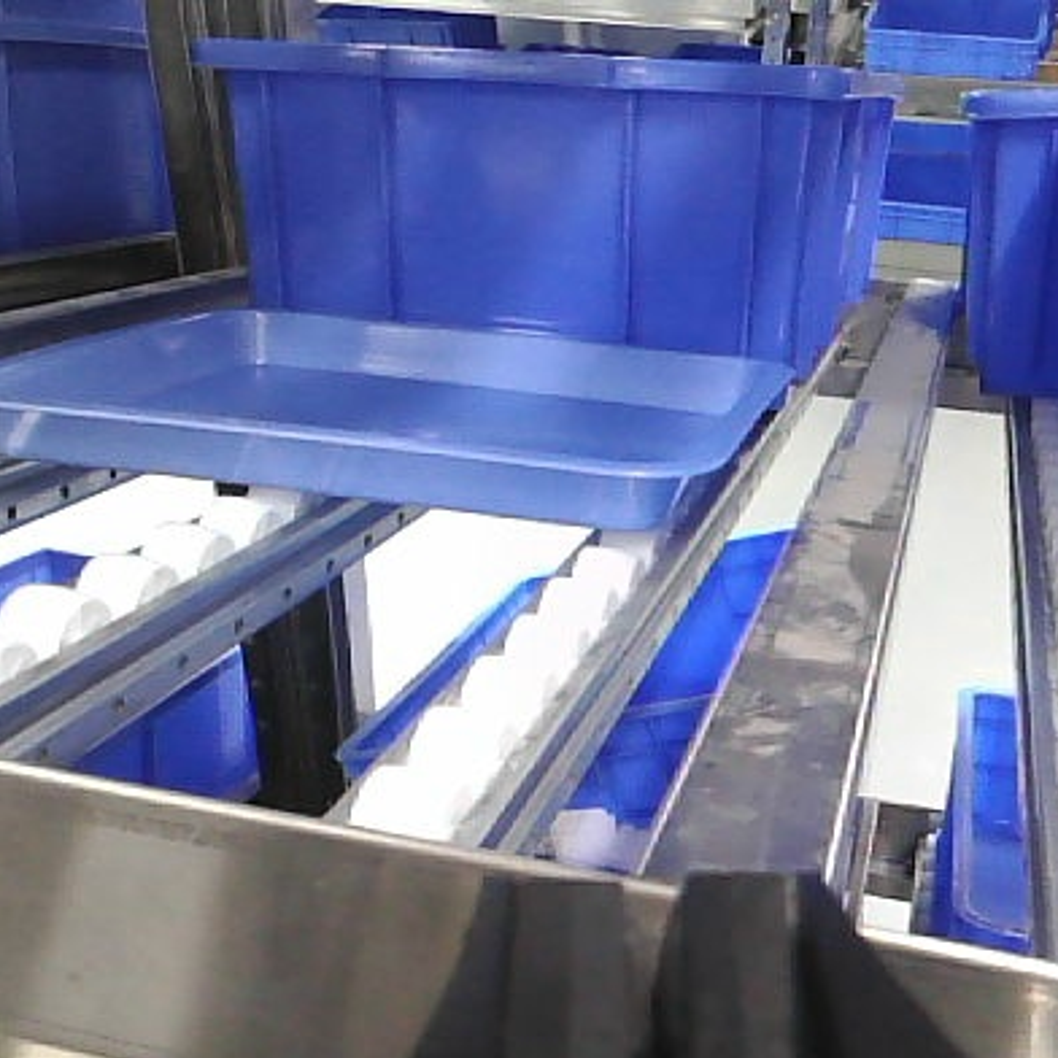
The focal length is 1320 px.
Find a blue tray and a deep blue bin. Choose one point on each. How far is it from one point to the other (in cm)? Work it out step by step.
Blue tray: pixel (516, 425), depth: about 65.1 cm
Deep blue bin: pixel (497, 190), depth: about 71.1 cm
Difference in the image plane: about 13.4 cm
Depth difference = 71.1 - 65.1 = 6.0 cm
Straight-line distance = sqrt(difference in the image plane^2 + depth difference^2) = sqrt(13.4^2 + 6.0^2) = 14.7 cm
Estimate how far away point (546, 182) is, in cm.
70.4
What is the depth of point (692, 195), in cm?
69.1
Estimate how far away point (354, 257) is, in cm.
74.4
